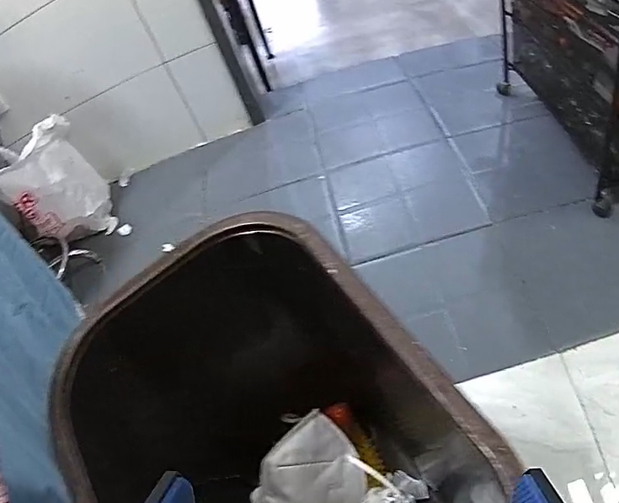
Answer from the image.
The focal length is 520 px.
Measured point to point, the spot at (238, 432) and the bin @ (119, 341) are 18.2 cm apart.
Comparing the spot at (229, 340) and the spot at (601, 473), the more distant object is the spot at (601, 473).
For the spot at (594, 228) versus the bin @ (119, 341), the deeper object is the spot at (594, 228).
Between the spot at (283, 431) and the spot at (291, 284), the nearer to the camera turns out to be the spot at (291, 284).
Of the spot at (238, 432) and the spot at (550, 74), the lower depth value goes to the spot at (238, 432).
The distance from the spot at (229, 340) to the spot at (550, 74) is 95.0 cm.
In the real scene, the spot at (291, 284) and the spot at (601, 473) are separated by 57.6 cm, point to point.
